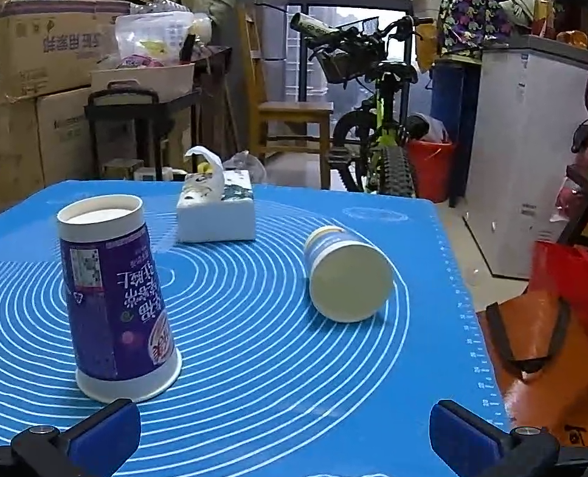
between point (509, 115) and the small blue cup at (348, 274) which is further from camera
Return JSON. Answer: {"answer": "point (509, 115)"}
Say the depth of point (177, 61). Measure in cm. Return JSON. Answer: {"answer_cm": 99.5}
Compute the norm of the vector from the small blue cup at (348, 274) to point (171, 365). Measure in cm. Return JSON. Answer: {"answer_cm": 15.3}
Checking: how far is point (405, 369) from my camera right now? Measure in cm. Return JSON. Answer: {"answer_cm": 31.2}
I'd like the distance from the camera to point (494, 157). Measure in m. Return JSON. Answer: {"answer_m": 1.507}
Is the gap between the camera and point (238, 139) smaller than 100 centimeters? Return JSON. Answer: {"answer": false}
